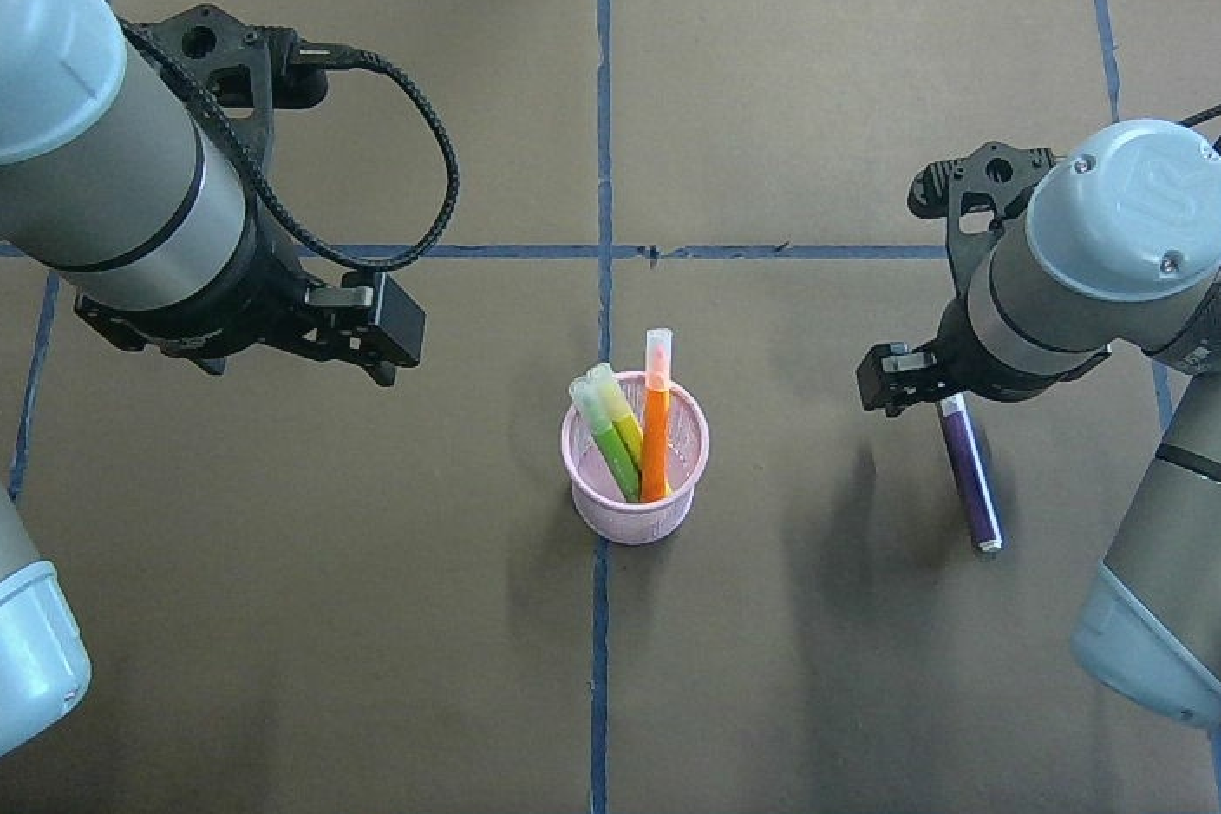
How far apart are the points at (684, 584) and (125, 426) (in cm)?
40.4
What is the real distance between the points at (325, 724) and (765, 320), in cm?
41.0
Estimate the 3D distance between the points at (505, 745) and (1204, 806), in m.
0.443
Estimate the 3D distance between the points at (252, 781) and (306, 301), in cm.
38.0
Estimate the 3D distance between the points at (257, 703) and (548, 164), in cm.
44.0
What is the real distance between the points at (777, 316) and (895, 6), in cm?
29.3
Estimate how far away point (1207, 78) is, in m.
0.953
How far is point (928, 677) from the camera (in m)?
0.790
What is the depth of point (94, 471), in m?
0.831
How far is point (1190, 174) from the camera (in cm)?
50.4
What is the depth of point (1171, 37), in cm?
97.3
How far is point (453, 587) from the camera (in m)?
0.809
